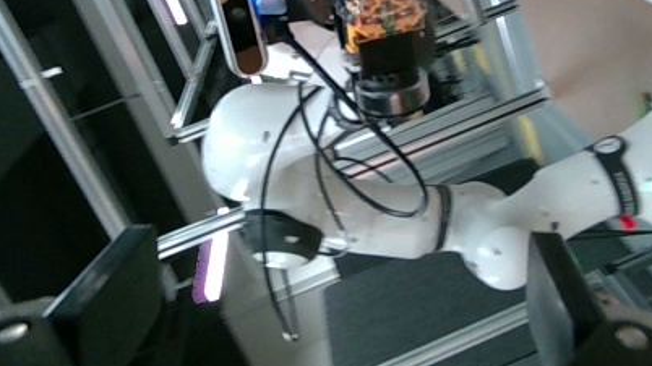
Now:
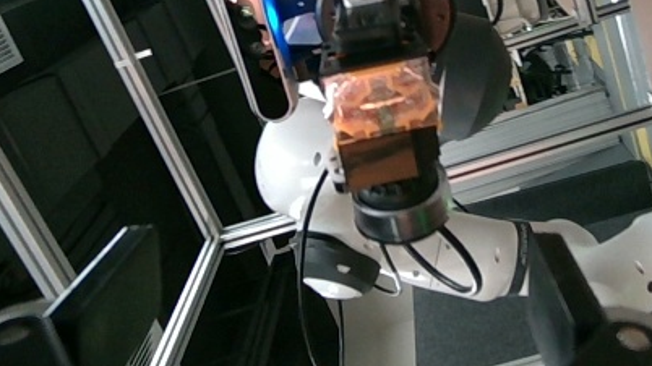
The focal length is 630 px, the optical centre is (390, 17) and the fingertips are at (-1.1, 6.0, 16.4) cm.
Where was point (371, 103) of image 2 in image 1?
[380, 13]
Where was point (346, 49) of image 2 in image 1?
out of view
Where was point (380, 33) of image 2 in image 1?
out of view
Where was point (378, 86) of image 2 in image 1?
[385, 1]
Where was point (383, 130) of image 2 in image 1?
[387, 32]
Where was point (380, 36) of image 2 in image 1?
out of view
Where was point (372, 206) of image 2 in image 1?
[376, 90]
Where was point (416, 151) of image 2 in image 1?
[407, 50]
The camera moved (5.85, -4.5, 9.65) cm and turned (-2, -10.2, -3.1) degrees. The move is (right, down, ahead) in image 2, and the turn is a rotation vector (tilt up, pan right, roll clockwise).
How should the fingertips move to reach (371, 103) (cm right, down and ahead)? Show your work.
In image 1: (380, 13)
Lens distortion: small
Without the rotation = (380, 13) rotated by (2, 10.2, 3.1) degrees = (494, -7)
Parallax in x = 494 - 371 = 123 px
Pixels from centre = 494 - 390 = 104 px
Depth = (focal length · move right - pixels from centre · move ahead) / parallax = (630 · 5.85 - 104 · 9.65) / 123 = (3685.5 - 1003.6) / 123 = 2681.9 / 123 = 21.8 cm
Right of the camera = (x - centre x) · depth / focal length = (371 - 390) · 21.8 / 630 = -0.7 cm
Down from the camera = (y - centre y) · depth / focal length = (103 - 17) · 21.8 / 630 = 3.0 cm
Offset = (right, down, depth) - fingertips = (-0.7, 3.0, 21.8) - (-1.1, 6.0, 16.4) = (0.4, -3.0, 5.4) cm
Is that point where the fingertips would close? no
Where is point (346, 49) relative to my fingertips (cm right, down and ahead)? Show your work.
In image 1: out of view, so can't triangulate
Depth by eye ≈ 21.9 cm
Right of the camera = (x - centre x) · depth / focal length = (346 - 390) · 21.9 / 630 = -1.5 cm
Down from the camera = (y - centre y) · depth / focal length = (49 - 17) · 21.9 / 630 = 1.1 cm
Offset = (right, down, depth) - fingertips = (-1.5, 1.1, 21.9) - (-1.1, 6.0, 16.4) = (-0.4, -4.9, 5.5) cm
Is that point where the fingertips would close? no
